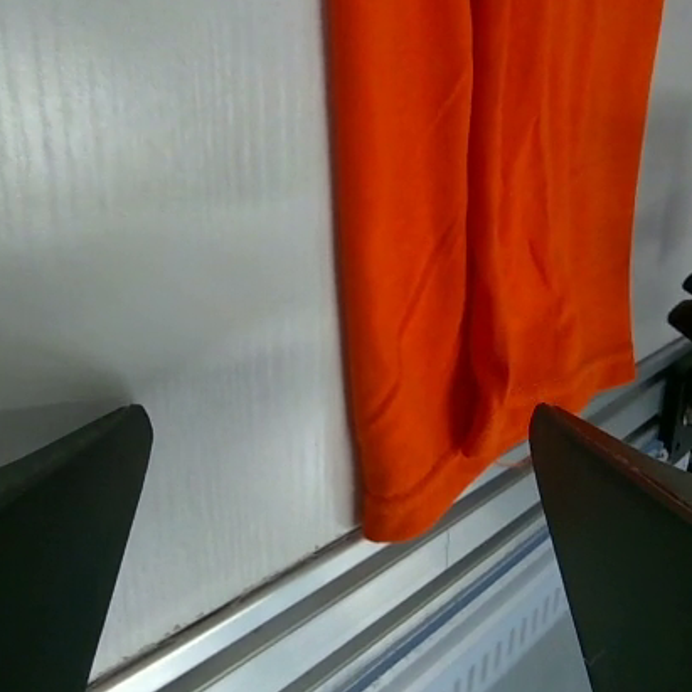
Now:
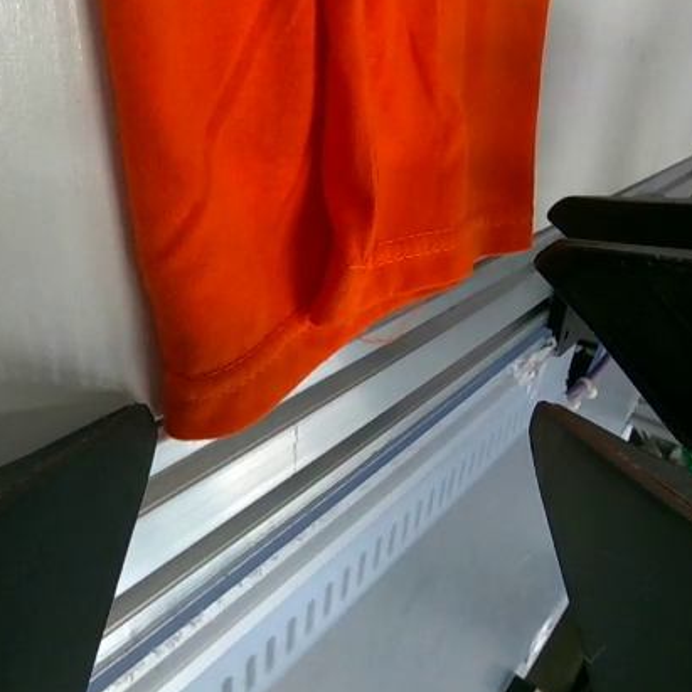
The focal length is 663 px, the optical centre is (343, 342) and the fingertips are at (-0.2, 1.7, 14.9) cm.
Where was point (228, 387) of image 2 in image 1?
[409, 504]
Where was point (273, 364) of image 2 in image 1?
[437, 487]
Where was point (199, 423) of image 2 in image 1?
[390, 531]
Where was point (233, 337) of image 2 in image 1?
[413, 470]
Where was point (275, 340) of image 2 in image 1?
[438, 470]
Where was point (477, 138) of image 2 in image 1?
[584, 302]
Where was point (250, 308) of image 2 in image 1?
[423, 449]
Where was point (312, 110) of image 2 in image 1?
[463, 310]
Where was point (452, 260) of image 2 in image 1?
[567, 400]
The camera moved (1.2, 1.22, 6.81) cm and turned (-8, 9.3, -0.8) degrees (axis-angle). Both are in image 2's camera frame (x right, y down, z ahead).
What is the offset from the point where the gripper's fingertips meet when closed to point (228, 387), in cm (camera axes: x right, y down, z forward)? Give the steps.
Same point in image 1: (409, 504)
Lens distortion: small
With the camera's turn undone = (409, 504) rotated by (8, -9.3, 0.8) degrees = (299, 408)
Parallax in x = 299 - 228 = 71 px
Pixels from centre = 299 - 343 = -44 px
Depth = (focal length · move right - pixels from centre · move ahead) / parallax = (663 · 1.2 - (-44) · 6.81) / 71 = (795.6 - (-299.64)) / 71 = 1095.24 / 71 = 15.4 cm
Right of the camera = (x - centre x) · depth / focal length = (228 - 343) · 15.4 / 663 = -2.7 cm
Down from the camera = (y - centre y) · depth / focal length = (387 - 342) · 15.4 / 663 = 1.0 cm
Offset = (right, down, depth) - fingertips = (-2.7, 1.0, 15.4) - (-0.2, 1.7, 14.9) = (-2.5, -0.7, 0.5) cm
Between the fingers? maybe
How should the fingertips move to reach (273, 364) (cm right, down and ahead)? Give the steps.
Same point in image 1: (437, 487)
Lens distortion: small
With the camera's turn undone = (437, 487) rotated by (8, -9.3, 0.8) degrees = (326, 392)
Parallax in x = 326 - 273 = 53 px
Pixels from centre = 326 - 343 = -17 px
Depth = (focal length · move right - pixels from centre · move ahead) / parallax = (663 · 1.2 - (-17) · 6.81) / 53 = (795.6 - (-115.77)) / 53 = 911.37 / 53 = 17.2 cm
Right of the camera = (x - centre x) · depth / focal length = (273 - 343) · 17.2 / 663 = -1.8 cm
Down from the camera = (y - centre y) · depth / focal length = (364 - 342) · 17.2 / 663 = 0.6 cm
Offset = (right, down, depth) - fingertips = (-1.8, 0.6, 17.2) - (-0.2, 1.7, 14.9) = (-1.6, -1.1, 2.3) cm
Between the fingers? no
